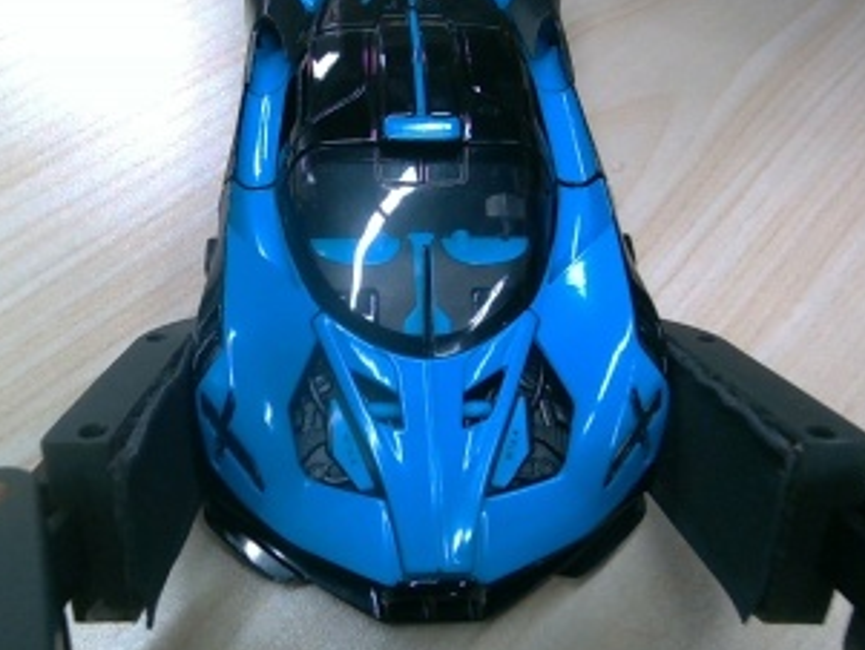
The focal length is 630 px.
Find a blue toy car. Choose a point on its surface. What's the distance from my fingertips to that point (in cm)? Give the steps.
Where the fingertips would meet: at (413, 361), depth ≈ 11.4 cm
Blue toy car: at (432, 389), depth ≈ 7.7 cm
Ahead = object depth - fingertip depth = 7.7 - 11.4 = -3.7 cm
Right of the fingertips ≈ -0.1 cm
Down from the fingertips ≈ 0.1 cm
Distance = √(ahead² + right² + down²) = √((-3.7)² + (-0.1)² + 0.1²) = 3.7 cm
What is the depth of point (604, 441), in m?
0.07
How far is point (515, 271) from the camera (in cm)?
8.4
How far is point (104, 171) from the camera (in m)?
0.14
